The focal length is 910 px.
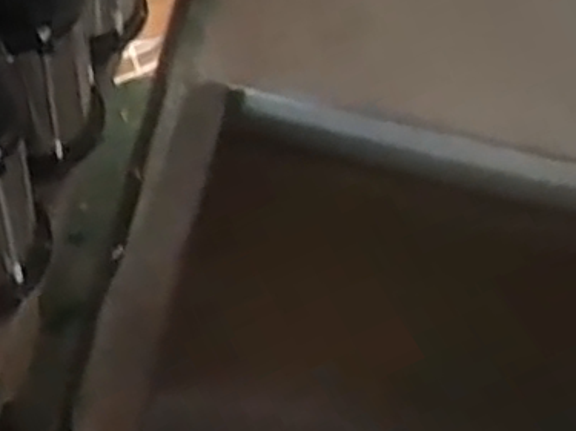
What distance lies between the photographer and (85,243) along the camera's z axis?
1.713 meters

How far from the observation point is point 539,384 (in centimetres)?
109.3

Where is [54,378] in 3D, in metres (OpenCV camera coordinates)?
(-0.448, 0.311, 1.736)

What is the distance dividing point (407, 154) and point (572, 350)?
291 mm

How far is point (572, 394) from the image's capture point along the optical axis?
42.87 inches

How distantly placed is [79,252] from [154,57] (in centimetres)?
47.7

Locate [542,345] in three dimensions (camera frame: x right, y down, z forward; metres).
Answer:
(0.273, 0.140, 1.088)

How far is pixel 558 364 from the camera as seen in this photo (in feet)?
3.570

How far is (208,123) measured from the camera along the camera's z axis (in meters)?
0.996

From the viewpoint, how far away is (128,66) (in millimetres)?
1927

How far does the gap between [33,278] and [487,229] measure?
1.641 ft

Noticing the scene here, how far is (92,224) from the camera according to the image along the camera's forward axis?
1.739 meters

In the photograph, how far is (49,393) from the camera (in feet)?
5.690

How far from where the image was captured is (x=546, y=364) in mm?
1089

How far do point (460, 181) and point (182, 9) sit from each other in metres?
1.071

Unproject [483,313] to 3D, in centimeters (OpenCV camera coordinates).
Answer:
(21.0, 10.6, 107.9)
